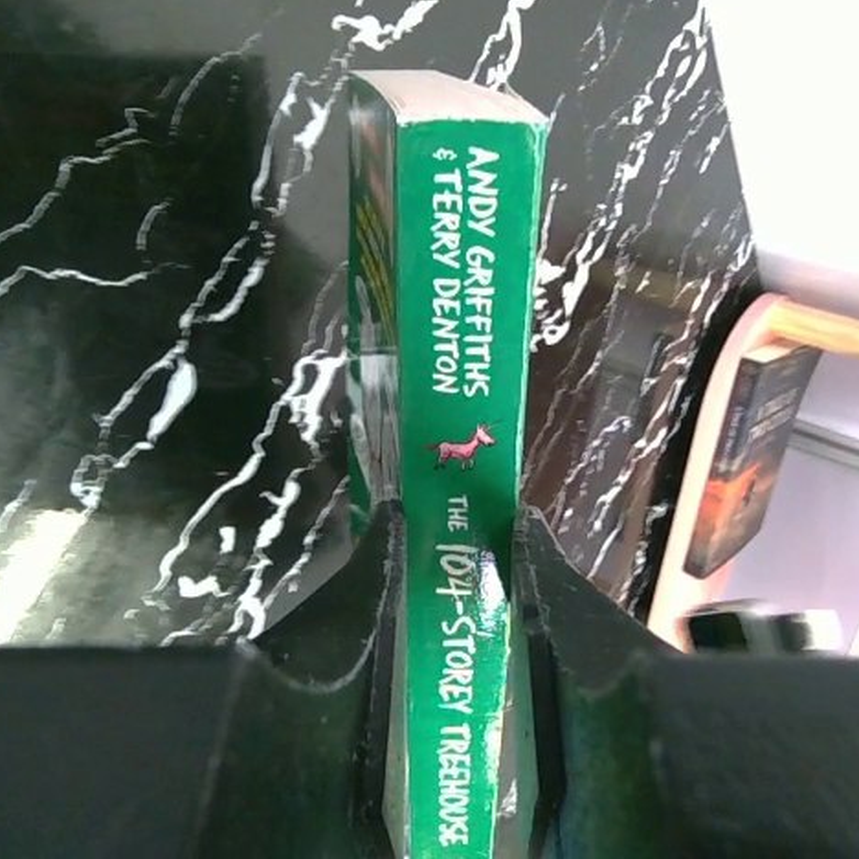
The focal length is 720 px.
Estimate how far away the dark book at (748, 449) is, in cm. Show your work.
Real span ≈ 22.1 cm
Edges: (705, 575), (786, 341)
Span in pixels = √((786 − 705)² + (575 − 341)²) = 248 px
Depth = focal length × real span ÷ span in pixels = 720 × 22.1 ÷ 248 = 64.2 cm
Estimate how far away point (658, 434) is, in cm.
57.9
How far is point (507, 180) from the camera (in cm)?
10.6
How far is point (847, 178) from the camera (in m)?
0.481
